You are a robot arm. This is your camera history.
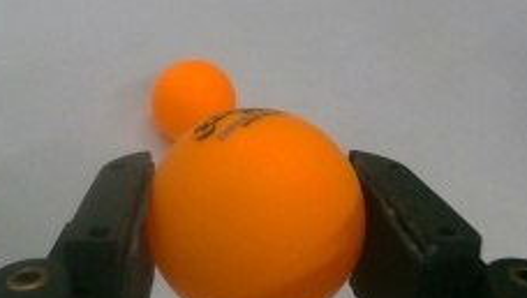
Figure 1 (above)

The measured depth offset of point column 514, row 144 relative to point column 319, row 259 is two hundred sixty-five millimetres.
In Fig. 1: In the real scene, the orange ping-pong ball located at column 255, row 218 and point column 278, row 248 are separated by five millimetres, point to point.
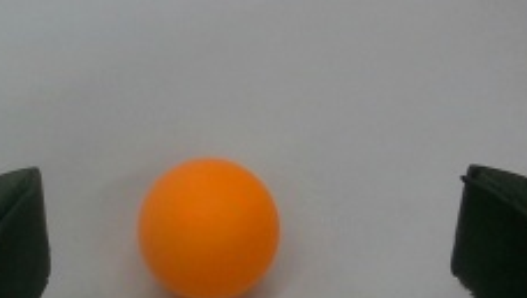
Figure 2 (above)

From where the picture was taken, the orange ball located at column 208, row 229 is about one hundred twenty-seven millimetres away.
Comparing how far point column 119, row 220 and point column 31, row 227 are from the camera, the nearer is point column 31, row 227.
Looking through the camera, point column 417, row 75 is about two hundred thirty-two millimetres away.
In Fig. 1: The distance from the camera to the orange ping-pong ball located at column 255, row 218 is seventy-two millimetres.
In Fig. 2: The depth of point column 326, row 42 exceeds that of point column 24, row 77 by fifty millimetres.
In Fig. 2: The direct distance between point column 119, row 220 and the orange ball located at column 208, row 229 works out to forty-five millimetres.
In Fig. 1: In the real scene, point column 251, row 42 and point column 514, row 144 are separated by one hundred eighty millimetres, point to point.
